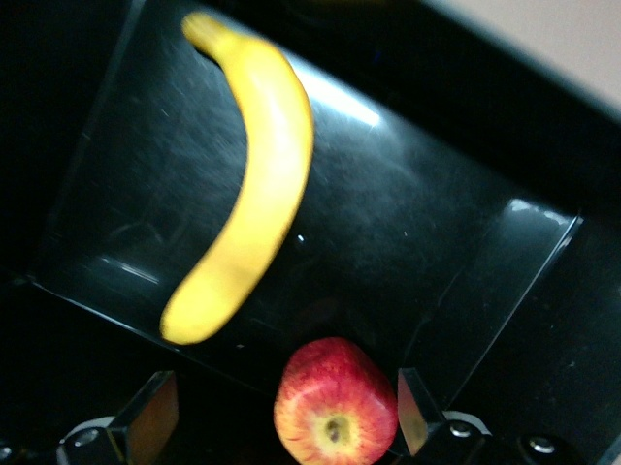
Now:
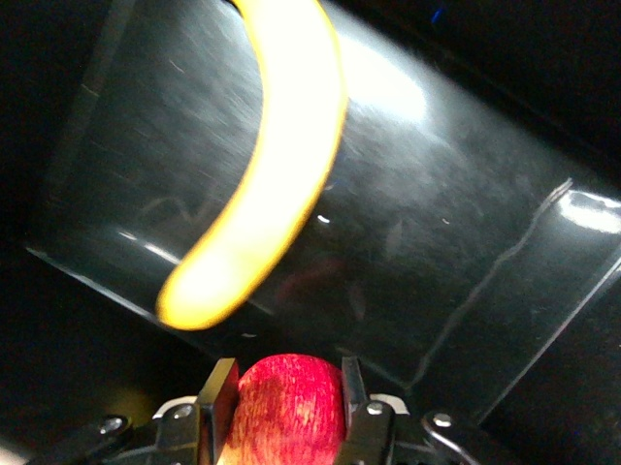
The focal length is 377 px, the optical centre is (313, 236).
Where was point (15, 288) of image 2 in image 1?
[23, 317]
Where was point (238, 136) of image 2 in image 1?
[222, 170]
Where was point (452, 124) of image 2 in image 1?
[404, 151]
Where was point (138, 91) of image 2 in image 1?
[130, 135]
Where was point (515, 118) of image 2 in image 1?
[455, 144]
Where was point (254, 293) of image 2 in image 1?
[242, 305]
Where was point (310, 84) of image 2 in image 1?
[283, 127]
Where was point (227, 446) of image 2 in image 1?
moved
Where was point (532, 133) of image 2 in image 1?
[469, 155]
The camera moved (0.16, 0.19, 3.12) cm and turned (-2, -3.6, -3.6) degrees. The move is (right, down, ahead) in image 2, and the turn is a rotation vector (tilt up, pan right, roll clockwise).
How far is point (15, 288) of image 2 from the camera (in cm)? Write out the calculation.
Match in image 1: (23, 317)
Lens distortion: small
With the camera's turn undone = (23, 317) rotated by (2, 3.6, 3.6) degrees = (57, 283)
Parallax in x = 57 − 15 = 42 px
Pixels from centre = 57 − 313 = -256 px
Depth = (focal length × move right − pixels from centre × move ahead) ÷ parallax = (377 × 0.16 − (-256) × 3.12) ÷ 42 = (60.32 − (-798.72)) ÷ 42 = 859.04 ÷ 42 = 20.5 cm
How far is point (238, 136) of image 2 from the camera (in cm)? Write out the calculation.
Match in image 1: (222, 170)
Lens distortion: small
With the camera's turn undone = (222, 170) rotated by (2, 3.6, 3.6) degrees = (251, 152)
Parallax in y = 152 − 136 = 16 px
Pixels from centre = 152 − 236 = -84 px
Depth = (focal length × move down − pixels from centre × move ahead) ÷ parallax = (377 × 0.19 − (-84) × 3.12) ÷ 16 = (71.63 − (-262.08)) ÷ 16 = 333.71 ÷ 16 = 20.9 cm
